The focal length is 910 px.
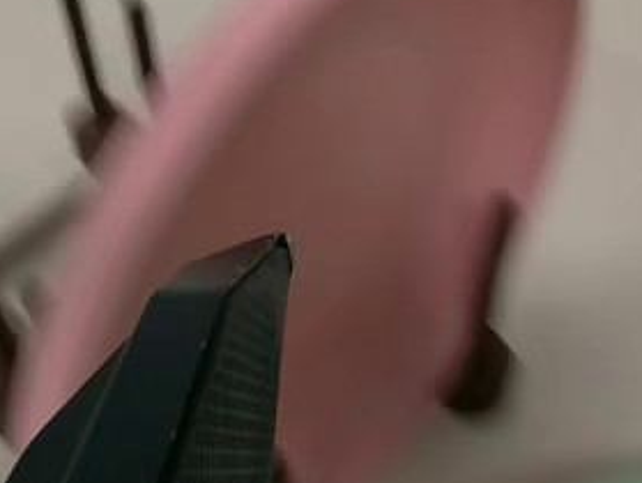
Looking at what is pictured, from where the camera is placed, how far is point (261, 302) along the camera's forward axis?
9.1 cm

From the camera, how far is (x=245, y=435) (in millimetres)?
84

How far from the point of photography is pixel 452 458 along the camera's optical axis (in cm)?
29.5

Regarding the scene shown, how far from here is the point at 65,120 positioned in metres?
0.41

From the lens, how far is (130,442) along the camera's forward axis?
6.8 cm

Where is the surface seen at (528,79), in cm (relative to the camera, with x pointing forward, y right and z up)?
(23.2, 5.4, 4.2)

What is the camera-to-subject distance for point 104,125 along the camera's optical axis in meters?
0.37

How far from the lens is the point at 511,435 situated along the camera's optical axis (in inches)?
11.78

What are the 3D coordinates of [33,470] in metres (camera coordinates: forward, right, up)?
(0.069, -0.021, -0.017)

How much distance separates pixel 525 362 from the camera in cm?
31.5

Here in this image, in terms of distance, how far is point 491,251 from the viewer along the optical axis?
26.3cm

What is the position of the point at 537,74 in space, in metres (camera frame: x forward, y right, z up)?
(0.232, 0.057, 0.044)
